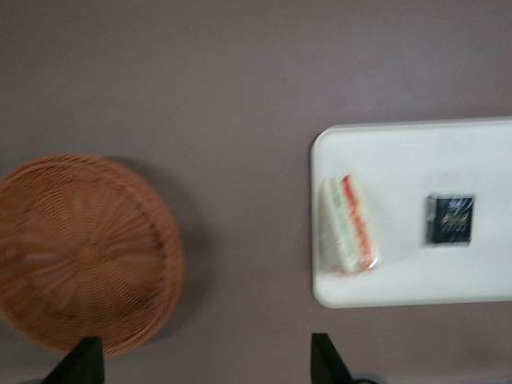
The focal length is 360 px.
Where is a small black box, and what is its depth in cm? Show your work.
Location: (449, 219)
Opposite edges: (450, 195), (450, 245)
Size in the image = 245 - 195 = 50 px
True size ≈ 7.1 cm
Distance from the camera = focal length * true size / size in the image = 360 * 7.1 / 50 = 51.1 cm
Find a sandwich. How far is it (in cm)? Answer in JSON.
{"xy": [350, 225], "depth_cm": 48.9}
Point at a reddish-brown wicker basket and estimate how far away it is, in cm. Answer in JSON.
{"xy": [75, 254], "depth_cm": 53.0}
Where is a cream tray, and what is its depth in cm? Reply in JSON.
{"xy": [499, 261], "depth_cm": 53.4}
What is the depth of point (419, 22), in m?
0.474
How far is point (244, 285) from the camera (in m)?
0.548
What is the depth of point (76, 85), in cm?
49.6
